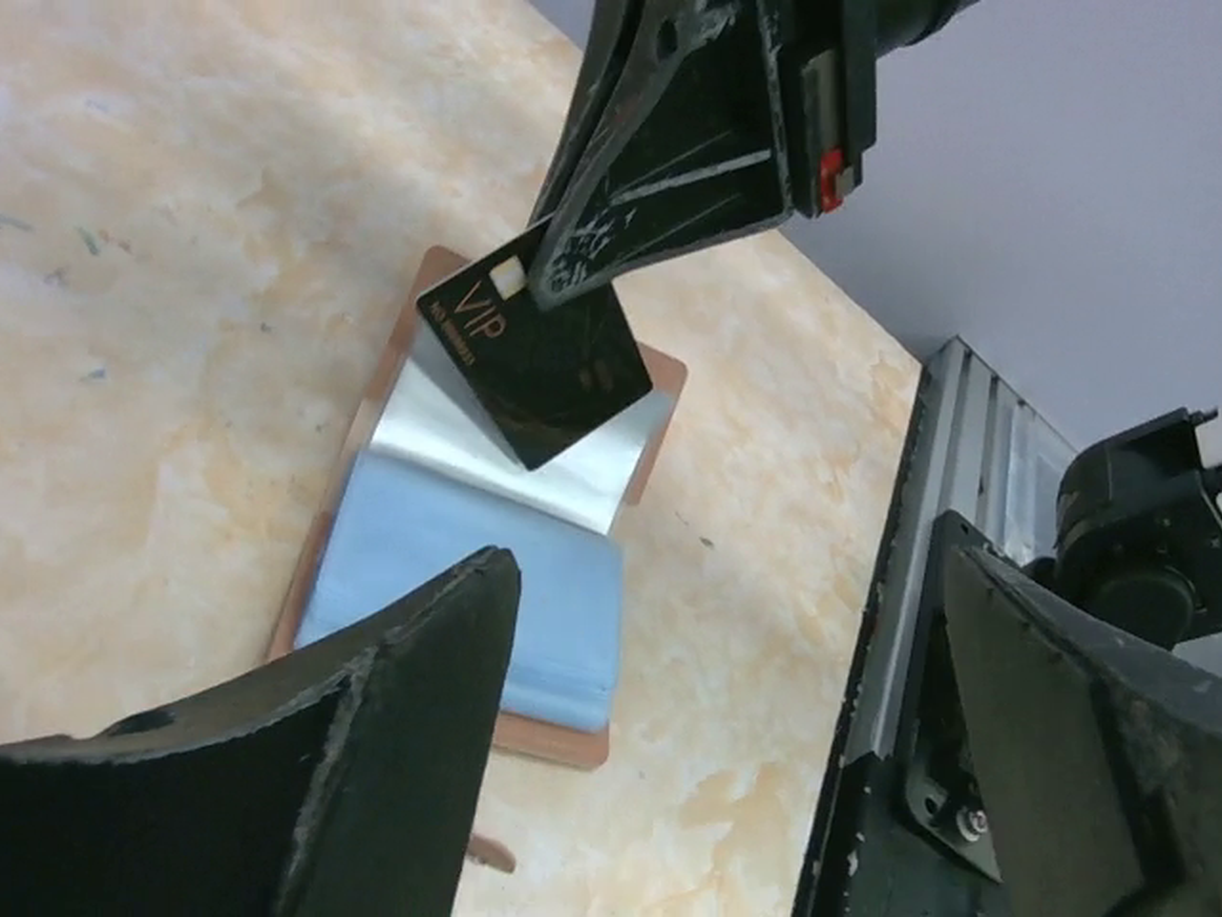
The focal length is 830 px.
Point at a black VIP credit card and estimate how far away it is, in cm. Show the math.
Pixel: (554, 367)
Edges: (471, 387), (612, 291)
Span in the image = √((612 − 471)² + (387 − 291)²) = 171 px
True span ≈ 5.2 cm
Distance from the camera = focal length × true span / span in the image = 830 × 5.2 / 171 = 25.2 cm
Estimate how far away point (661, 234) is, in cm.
24.4
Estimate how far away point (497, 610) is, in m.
0.13
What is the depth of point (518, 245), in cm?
23.0
